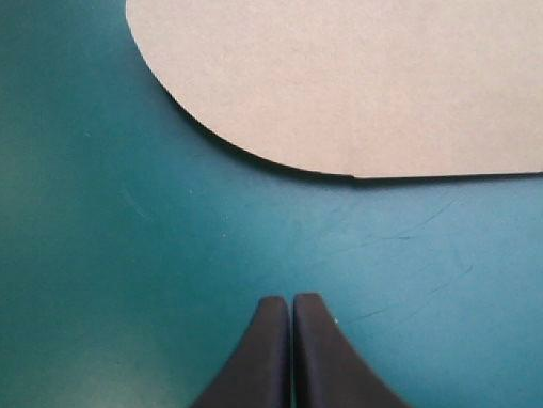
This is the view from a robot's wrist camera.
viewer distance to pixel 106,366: 0.20 m
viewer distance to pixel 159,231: 0.21 m
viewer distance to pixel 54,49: 0.23 m
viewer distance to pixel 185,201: 0.21 m
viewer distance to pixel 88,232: 0.21 m
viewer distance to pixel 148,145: 0.22 m
